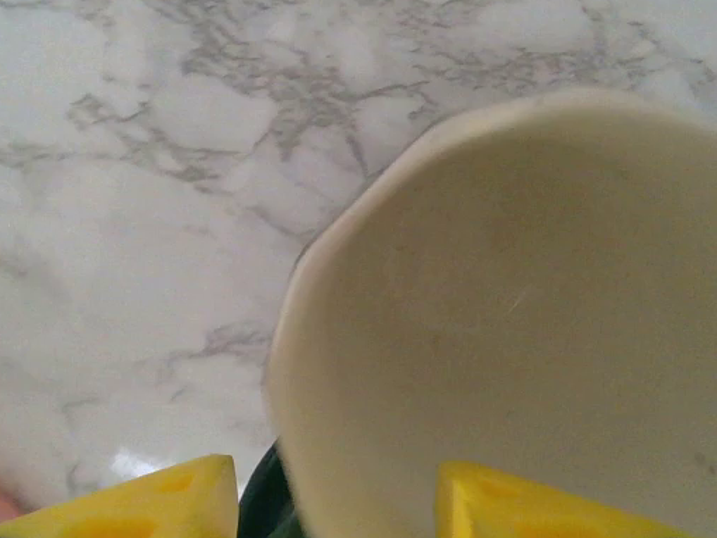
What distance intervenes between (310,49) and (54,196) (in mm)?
99

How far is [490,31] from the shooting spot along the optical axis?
0.563ft

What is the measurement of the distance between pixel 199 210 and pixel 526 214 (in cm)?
10.5

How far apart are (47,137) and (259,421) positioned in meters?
0.122

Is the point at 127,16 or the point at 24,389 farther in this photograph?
the point at 24,389

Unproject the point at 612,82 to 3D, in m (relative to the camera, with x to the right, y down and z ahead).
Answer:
(0.079, -0.058, 0.175)

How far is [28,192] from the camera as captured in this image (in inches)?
7.20

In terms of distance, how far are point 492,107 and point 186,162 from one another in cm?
10.0

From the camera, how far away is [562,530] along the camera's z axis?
0.071 m

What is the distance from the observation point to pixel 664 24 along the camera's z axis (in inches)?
6.74

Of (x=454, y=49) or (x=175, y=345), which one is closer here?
(x=454, y=49)

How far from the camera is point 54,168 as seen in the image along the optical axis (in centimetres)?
18.1

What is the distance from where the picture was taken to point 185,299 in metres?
0.190

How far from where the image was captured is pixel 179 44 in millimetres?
173

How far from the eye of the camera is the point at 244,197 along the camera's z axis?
183 millimetres

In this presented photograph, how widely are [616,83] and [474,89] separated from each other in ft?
0.144

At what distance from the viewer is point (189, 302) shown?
0.190 m

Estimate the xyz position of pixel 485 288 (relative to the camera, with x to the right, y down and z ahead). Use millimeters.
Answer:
(41, 6, 180)

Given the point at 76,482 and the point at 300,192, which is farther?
the point at 76,482

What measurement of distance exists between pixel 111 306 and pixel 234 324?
1.73 inches

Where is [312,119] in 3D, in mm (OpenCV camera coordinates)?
(-15, -48, 177)
